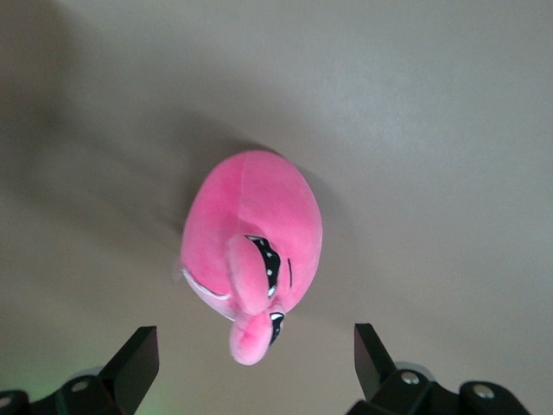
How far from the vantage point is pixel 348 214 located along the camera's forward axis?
42.7 centimetres

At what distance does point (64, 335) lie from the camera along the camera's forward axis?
525 millimetres

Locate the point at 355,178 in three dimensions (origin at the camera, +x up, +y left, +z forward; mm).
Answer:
(37, -94, 411)

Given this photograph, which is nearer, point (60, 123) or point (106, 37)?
point (106, 37)

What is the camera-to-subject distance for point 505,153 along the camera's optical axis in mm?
388

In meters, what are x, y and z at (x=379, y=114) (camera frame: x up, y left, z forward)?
(0.109, -0.117, 0.385)

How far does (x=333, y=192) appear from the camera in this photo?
0.419 metres

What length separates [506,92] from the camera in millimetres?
367

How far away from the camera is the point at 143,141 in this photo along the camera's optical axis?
0.417 m

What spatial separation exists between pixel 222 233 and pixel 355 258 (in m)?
0.216

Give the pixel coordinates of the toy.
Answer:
(251, 233)

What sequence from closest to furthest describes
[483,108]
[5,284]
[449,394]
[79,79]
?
[449,394] → [483,108] → [79,79] → [5,284]

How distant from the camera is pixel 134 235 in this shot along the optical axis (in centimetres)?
45.9

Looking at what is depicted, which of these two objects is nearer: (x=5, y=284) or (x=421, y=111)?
(x=421, y=111)

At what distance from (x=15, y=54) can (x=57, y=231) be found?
0.743 feet

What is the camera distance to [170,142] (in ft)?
1.361

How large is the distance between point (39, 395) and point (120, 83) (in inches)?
21.64

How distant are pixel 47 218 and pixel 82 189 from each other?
0.239 feet
